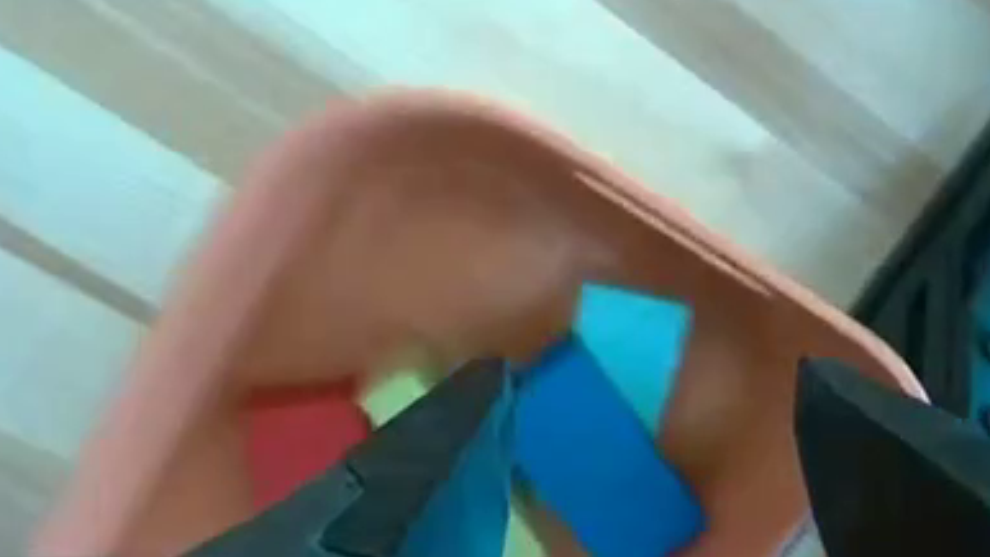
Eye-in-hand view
Check whether the orange tray @ <288, 270> sits less than 5cm away from the jaw tips.
Answer: No
